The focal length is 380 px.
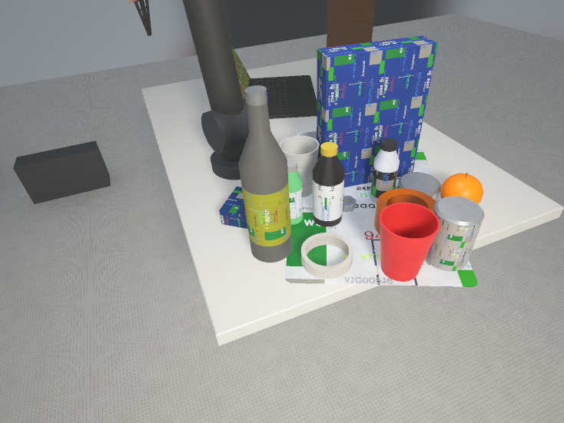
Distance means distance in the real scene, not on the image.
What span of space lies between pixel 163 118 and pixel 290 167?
0.665m

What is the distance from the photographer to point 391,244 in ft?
1.893

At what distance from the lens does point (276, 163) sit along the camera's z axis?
56.4 cm

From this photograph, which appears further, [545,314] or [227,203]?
[545,314]

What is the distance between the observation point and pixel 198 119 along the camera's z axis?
116.5cm

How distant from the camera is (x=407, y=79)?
720 millimetres

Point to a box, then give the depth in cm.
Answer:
(373, 100), 73.0 cm

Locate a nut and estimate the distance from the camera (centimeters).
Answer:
[348, 203], 77.0 centimeters

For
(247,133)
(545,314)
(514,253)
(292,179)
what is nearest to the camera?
(292,179)

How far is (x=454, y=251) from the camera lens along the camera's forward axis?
1.982 feet

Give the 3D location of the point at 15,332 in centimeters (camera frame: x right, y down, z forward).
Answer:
(-116.7, 52.9, 168.2)

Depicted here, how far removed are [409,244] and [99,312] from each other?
1614 millimetres

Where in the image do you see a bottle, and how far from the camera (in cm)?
(328, 186), 68.4 cm

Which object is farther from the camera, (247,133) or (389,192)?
(247,133)

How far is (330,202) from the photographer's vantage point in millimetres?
706

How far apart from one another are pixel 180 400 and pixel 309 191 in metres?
1.036

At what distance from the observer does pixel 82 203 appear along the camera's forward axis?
2.412 meters

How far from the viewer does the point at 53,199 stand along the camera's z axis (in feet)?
8.079

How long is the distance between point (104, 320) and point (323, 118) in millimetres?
1460

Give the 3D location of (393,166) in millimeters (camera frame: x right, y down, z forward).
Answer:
(217, -87, 732)
